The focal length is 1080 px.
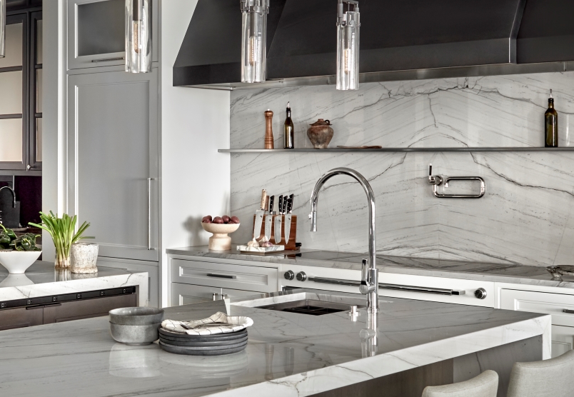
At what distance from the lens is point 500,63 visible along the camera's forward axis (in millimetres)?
5430

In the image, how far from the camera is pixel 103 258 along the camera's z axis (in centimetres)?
711

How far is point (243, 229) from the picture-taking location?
7.17 metres

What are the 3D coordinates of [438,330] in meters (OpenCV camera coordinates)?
(0.49, 0.43, 3.56)

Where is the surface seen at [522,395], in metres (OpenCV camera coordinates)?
(0.69, 0.59, 3.23)

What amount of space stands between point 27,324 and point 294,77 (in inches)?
87.2

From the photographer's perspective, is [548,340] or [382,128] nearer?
[548,340]

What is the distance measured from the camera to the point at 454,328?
362 centimetres

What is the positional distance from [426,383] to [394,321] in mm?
300

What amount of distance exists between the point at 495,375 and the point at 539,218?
299 cm

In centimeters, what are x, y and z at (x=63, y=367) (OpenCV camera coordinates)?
(-60, 45, 283)

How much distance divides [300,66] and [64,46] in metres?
1.90

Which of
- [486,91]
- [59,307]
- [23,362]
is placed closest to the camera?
[23,362]

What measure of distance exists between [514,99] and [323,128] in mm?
1175

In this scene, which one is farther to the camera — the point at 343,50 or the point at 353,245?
the point at 353,245

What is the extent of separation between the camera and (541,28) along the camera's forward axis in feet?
17.8

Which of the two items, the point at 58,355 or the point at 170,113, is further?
the point at 170,113

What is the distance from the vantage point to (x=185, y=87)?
6.89m

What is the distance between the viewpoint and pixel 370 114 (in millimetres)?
6602

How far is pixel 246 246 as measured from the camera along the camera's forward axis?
663 cm

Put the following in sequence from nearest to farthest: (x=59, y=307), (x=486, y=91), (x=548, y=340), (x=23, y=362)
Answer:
(x=23, y=362)
(x=548, y=340)
(x=59, y=307)
(x=486, y=91)

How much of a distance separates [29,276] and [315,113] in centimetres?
237

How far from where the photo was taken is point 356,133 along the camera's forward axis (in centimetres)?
666
